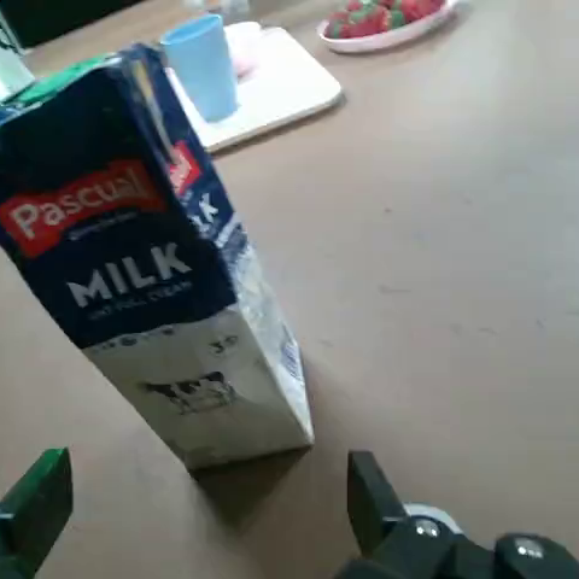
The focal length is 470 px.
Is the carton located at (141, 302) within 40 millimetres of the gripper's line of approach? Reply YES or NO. NO
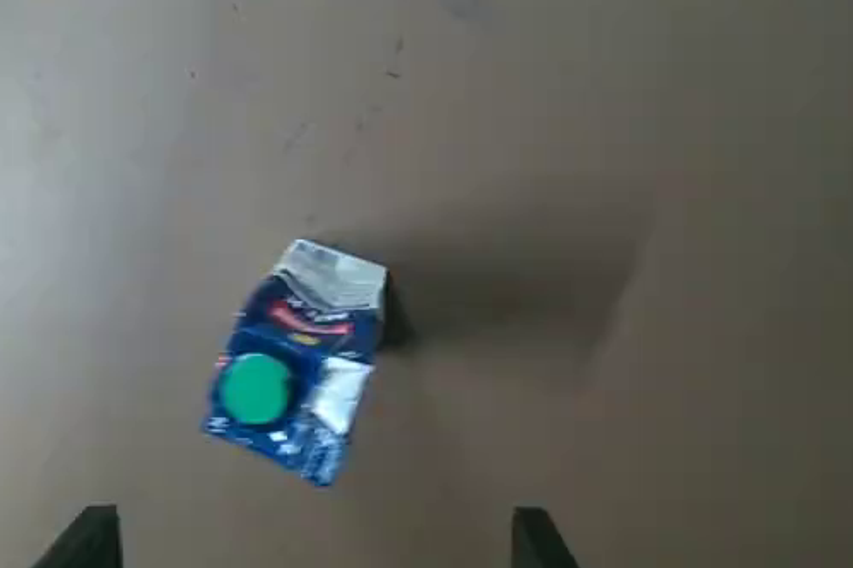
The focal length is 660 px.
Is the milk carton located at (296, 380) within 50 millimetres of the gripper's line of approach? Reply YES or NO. YES
